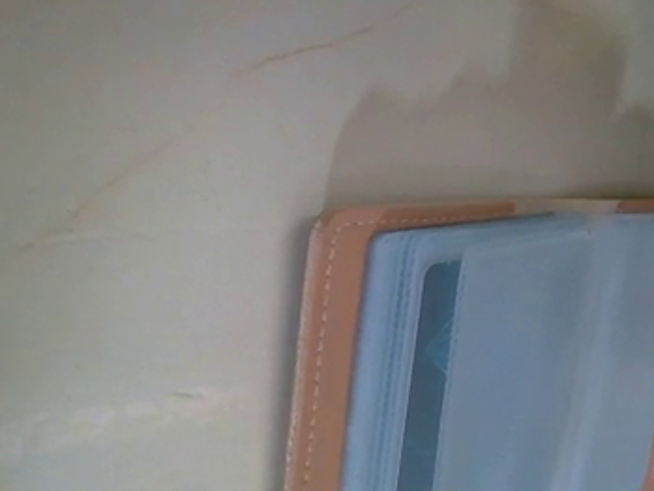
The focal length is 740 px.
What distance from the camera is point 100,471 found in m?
0.12

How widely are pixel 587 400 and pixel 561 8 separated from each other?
0.339 feet

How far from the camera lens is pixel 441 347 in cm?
15.3

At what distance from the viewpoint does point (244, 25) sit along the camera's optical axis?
11.9cm

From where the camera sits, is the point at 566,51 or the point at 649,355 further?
the point at 649,355

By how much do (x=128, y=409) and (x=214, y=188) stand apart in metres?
0.04

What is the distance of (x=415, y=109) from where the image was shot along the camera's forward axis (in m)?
0.15

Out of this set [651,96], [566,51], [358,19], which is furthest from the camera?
[651,96]

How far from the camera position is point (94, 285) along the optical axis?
11.4 cm

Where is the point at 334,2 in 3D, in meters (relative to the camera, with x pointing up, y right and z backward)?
(0.042, 0.001, -0.129)

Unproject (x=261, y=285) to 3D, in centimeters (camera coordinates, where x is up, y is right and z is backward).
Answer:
(-0.7, -1.2, -13.3)

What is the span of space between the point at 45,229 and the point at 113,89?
22 millimetres

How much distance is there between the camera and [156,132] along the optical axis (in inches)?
4.50

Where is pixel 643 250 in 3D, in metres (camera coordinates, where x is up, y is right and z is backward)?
(-0.001, 0.088, -0.200)

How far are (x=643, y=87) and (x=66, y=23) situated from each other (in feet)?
0.51

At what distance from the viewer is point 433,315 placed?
0.15 metres

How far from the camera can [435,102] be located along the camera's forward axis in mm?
150

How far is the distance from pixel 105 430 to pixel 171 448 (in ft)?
0.04

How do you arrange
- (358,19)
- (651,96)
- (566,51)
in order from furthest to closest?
(651,96), (566,51), (358,19)

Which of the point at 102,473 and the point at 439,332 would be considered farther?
the point at 439,332

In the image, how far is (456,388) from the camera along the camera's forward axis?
160 millimetres

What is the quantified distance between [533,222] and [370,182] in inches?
1.88

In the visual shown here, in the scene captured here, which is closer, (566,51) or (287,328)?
(287,328)
